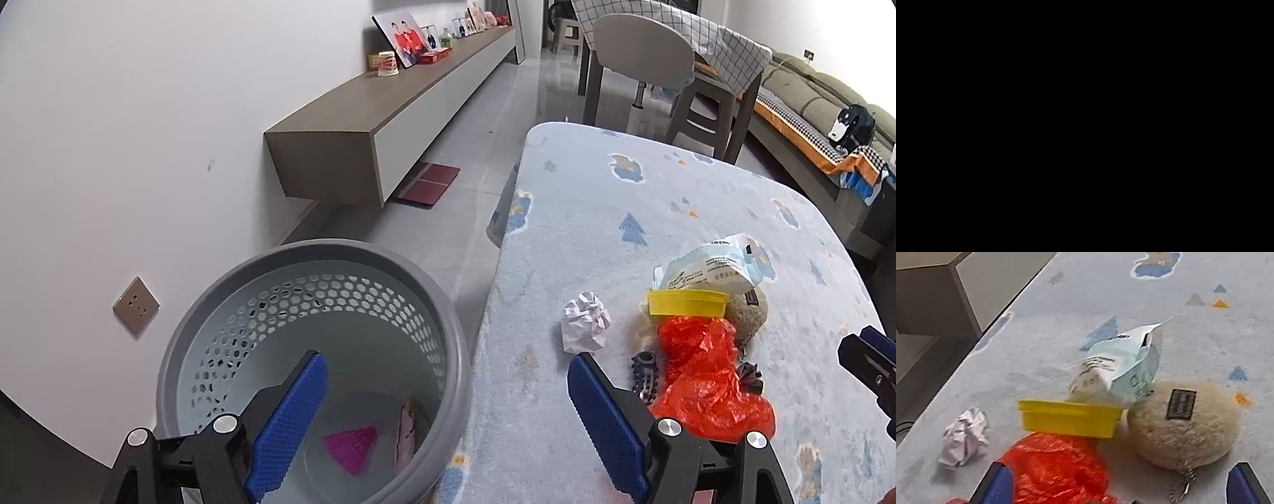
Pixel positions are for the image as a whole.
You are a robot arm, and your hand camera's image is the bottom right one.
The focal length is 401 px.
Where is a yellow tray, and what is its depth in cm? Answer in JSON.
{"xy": [1068, 418], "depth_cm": 24.2}
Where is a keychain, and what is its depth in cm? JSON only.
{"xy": [1187, 431], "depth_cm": 24.0}
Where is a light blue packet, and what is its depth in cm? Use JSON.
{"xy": [1120, 369], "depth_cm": 23.6}
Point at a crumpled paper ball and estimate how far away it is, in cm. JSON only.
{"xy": [965, 437], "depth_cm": 29.0}
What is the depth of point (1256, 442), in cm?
27.0
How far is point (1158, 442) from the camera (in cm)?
24.5
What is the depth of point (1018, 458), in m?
0.211
